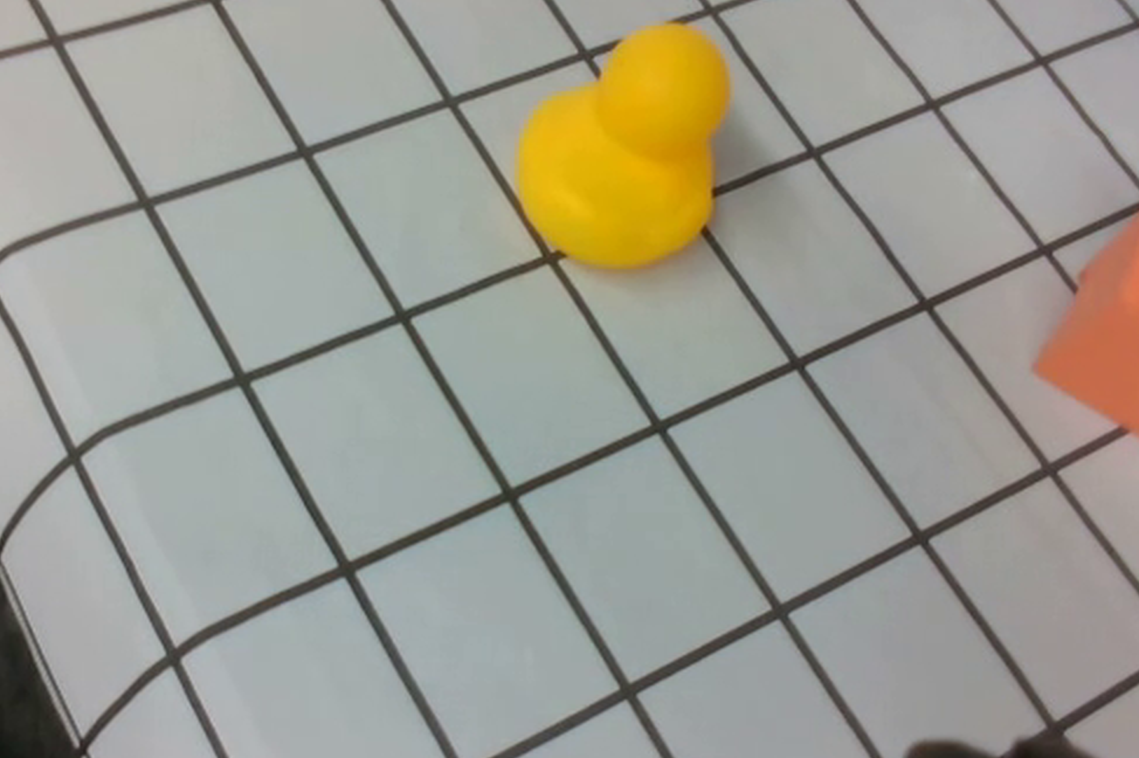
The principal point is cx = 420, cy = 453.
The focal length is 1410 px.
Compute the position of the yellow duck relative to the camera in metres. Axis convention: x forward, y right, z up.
(0.381, 0.052, 0.081)
